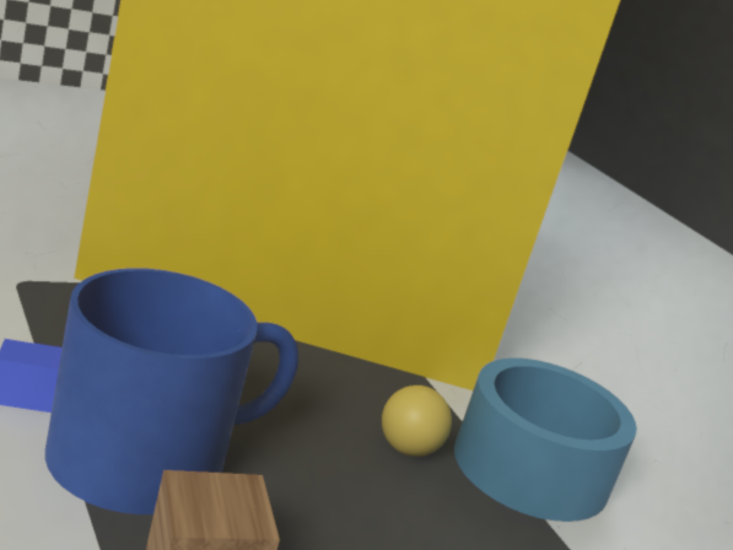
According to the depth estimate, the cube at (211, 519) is 0.429 metres from the camera.
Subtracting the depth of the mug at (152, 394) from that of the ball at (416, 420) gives 0.107 metres.
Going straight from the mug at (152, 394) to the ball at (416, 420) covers 0.164 metres.
